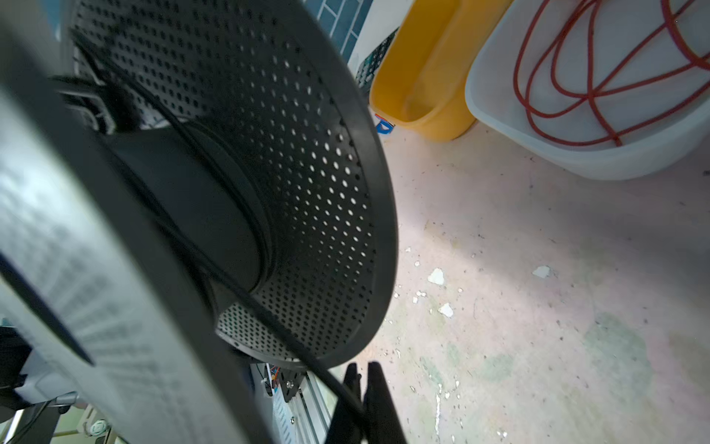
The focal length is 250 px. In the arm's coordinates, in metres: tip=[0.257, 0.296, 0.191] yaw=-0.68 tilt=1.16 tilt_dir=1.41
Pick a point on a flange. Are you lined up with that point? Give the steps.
Flange: at (307, 173)
Spot straight below the gripper: (524, 369)
Offset right in the picture ≈ 0.015 m, after correcting for the viewing angle (in raw pixels, the point is left of the landing spot)
Offset up in the picture ≈ 0.060 m
Picture right, in the arm's axes = (cos(yaw), sin(yaw)) = (cos(-0.68), sin(-0.68)) = (0.778, -0.629)
Picture up, in the arm's axes = (-sin(yaw), cos(yaw)) = (0.629, 0.778)
Move = offset right × picture right + offset up × picture up = 0.015 × (0.778, -0.629) + 0.060 × (0.629, 0.778) = (0.049, 0.037) m
Target = tip + move = (0.257, 0.296) + (0.049, 0.037) = (0.306, 0.333) m
Length of the move = √(0.049² + 0.037²) = 0.061 m
Lined up (within 0.02 m)? 0.061 ≥ 0.02, so no
